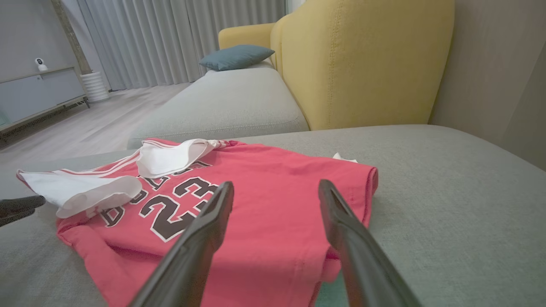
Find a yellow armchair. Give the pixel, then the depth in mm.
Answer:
(362, 59), 464 mm

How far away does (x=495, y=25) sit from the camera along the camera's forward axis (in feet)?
1.244

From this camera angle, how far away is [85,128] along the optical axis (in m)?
1.842

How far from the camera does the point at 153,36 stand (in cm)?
308.9

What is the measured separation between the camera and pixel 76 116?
228.5 cm

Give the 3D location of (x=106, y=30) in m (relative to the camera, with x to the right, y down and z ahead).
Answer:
(-2.496, -2.098, 3.010)

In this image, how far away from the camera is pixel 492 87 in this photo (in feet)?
1.325

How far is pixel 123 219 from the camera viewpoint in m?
0.232

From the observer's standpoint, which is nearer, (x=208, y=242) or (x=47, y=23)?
(x=208, y=242)

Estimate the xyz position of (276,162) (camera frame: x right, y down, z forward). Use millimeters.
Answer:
(5, -11, 295)

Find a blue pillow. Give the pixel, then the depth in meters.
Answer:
[237, 56], 1.539 meters

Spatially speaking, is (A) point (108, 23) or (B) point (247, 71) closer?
(B) point (247, 71)

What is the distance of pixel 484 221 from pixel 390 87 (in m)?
0.392

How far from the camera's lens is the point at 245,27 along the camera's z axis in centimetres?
247.9

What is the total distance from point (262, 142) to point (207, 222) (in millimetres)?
329

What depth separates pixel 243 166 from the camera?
0.989 feet

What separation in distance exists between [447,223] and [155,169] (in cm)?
37.2

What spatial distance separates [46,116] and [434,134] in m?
3.542

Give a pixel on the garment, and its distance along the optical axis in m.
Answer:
(273, 171), 0.285 m

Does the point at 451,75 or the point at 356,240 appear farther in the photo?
the point at 451,75
